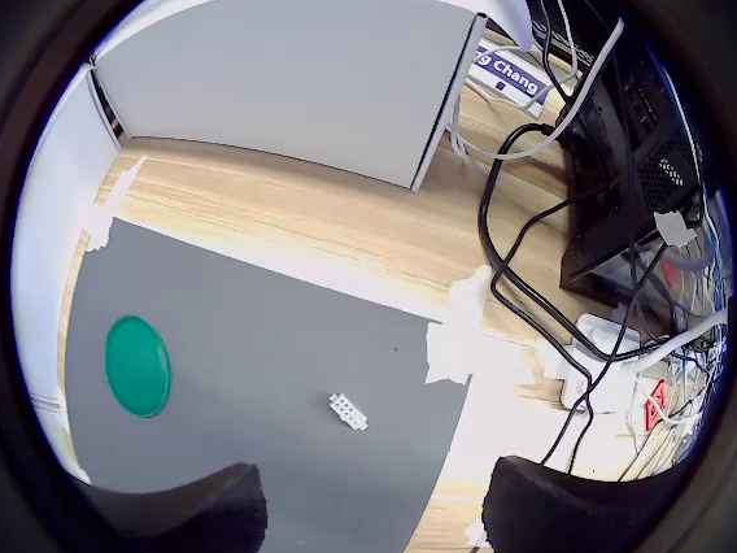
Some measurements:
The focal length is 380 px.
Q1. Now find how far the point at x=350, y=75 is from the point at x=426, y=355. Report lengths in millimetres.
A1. 192 mm.

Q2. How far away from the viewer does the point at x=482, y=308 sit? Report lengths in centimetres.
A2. 26.5 cm.

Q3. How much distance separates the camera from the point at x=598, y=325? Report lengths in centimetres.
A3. 25.1 cm.

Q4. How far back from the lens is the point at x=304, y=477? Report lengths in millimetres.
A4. 220 mm.

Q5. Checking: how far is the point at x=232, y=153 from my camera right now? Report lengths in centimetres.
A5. 29.1 cm.

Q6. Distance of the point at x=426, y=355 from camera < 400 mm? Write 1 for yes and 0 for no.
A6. 1

